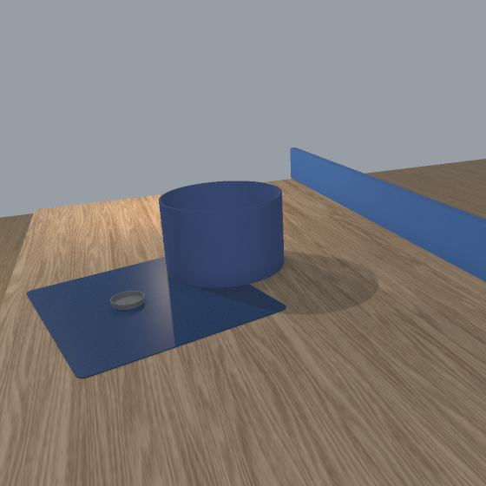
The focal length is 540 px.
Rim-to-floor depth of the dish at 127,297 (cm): 0.8
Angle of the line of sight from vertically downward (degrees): 71
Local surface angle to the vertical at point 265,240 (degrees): 0
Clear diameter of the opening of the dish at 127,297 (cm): 5.9
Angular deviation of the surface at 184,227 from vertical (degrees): 0
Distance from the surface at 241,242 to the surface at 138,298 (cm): 21.7
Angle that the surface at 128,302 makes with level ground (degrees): 6
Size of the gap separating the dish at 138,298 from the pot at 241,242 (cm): 8.8
